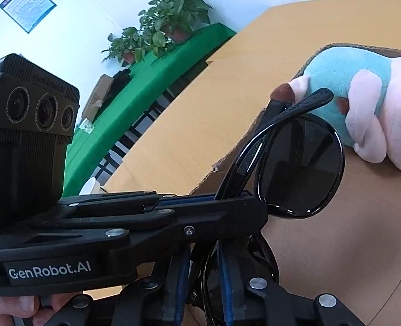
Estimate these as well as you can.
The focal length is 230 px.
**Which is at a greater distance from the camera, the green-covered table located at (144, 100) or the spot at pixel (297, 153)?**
the green-covered table located at (144, 100)

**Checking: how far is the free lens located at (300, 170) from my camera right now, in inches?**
4.1 in

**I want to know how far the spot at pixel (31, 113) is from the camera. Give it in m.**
0.086 m

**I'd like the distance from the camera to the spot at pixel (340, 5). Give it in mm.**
427 mm

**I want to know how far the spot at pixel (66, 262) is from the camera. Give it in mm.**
61 mm

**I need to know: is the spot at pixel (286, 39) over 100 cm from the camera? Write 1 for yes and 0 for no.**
0

